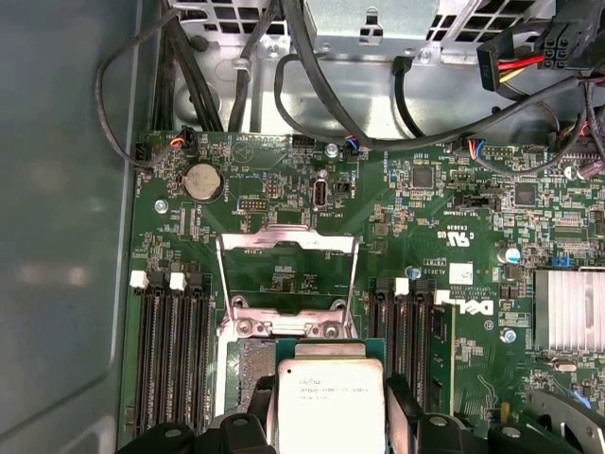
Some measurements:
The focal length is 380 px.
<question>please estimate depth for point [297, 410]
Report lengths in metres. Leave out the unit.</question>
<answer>0.133</answer>
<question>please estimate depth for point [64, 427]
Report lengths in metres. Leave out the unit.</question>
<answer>0.160</answer>
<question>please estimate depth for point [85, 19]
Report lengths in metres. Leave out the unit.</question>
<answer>0.164</answer>
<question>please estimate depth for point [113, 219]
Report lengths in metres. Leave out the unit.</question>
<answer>0.196</answer>
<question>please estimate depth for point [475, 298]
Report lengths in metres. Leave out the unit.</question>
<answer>0.205</answer>
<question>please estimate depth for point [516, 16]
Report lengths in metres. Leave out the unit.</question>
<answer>0.197</answer>
